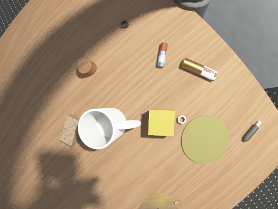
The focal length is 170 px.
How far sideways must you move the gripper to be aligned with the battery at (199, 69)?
It's 0.080 m right.
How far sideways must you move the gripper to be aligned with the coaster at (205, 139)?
It's 0.097 m right.
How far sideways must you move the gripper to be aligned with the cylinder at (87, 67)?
It's 0.141 m left.
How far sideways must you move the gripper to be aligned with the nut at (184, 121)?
It's 0.052 m right.
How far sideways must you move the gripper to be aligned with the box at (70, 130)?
It's 0.187 m left.
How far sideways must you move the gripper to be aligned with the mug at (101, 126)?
It's 0.118 m left.
